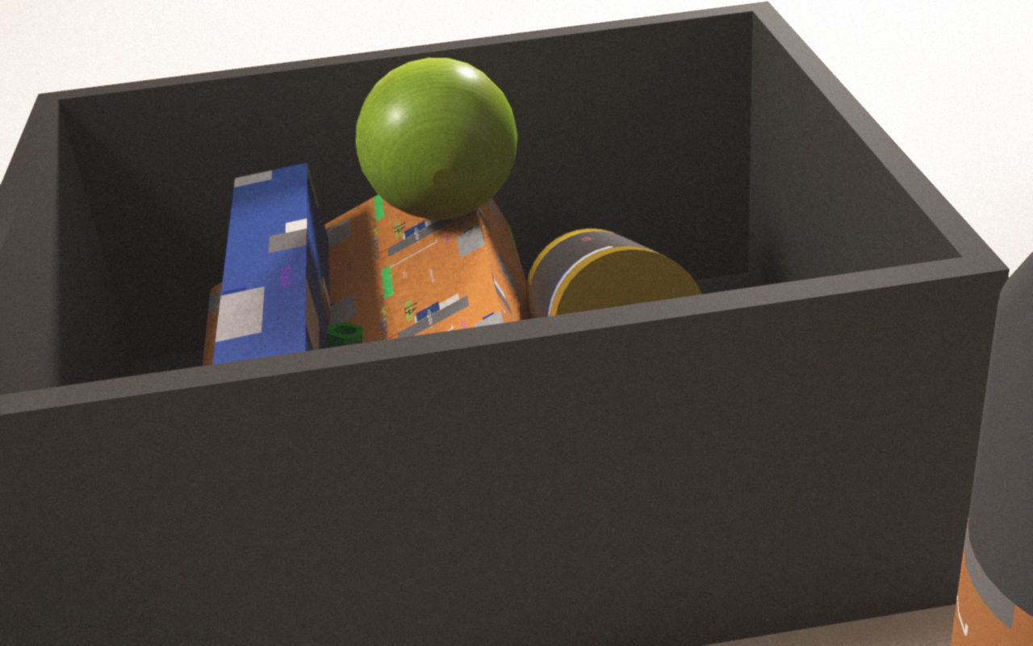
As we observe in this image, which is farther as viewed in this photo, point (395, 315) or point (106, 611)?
point (395, 315)

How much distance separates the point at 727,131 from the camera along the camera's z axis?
767 mm

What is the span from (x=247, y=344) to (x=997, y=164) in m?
0.585

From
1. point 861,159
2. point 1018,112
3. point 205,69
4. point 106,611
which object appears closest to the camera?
point 106,611

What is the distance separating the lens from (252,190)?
684 mm

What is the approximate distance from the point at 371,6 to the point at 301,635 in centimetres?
86.7

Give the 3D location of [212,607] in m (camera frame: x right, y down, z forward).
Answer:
(-0.119, 0.112, 0.524)

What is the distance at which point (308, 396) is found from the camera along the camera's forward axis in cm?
47.7

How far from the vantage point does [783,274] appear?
2.442ft

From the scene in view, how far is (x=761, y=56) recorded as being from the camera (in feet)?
2.381

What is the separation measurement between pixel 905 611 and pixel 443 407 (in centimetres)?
23.6

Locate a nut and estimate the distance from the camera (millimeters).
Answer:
(344, 334), 608 millimeters

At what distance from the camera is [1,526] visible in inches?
19.26

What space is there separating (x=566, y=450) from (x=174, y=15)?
948 mm

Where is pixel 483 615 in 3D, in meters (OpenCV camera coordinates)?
(-0.014, 0.120, 0.547)

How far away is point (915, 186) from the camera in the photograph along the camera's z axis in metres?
0.549

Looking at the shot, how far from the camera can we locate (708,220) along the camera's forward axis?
2.615ft

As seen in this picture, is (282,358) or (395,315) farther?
(395,315)
